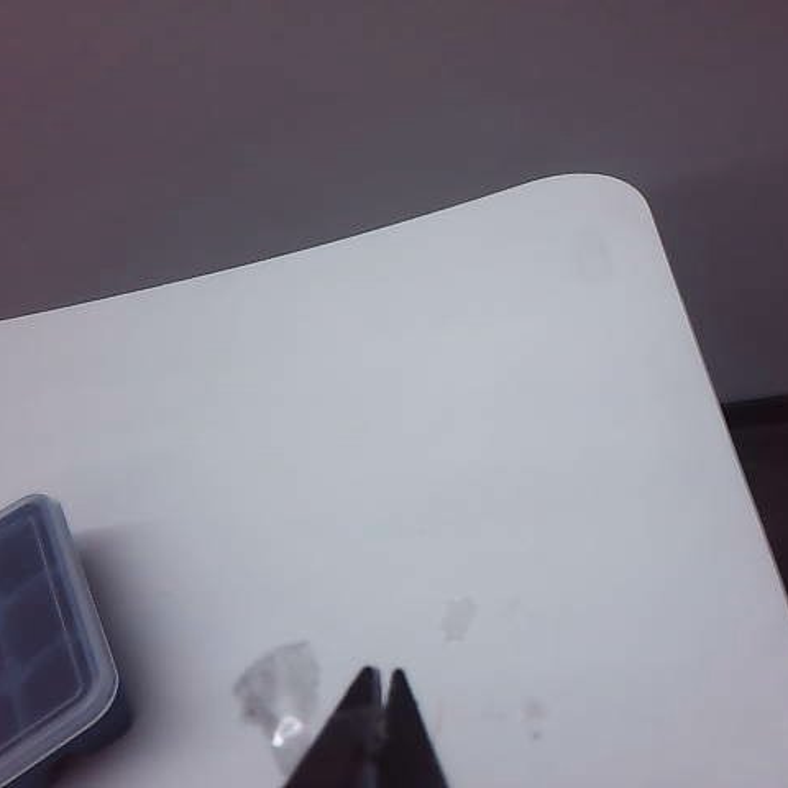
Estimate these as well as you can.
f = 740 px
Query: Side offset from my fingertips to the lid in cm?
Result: 15 left
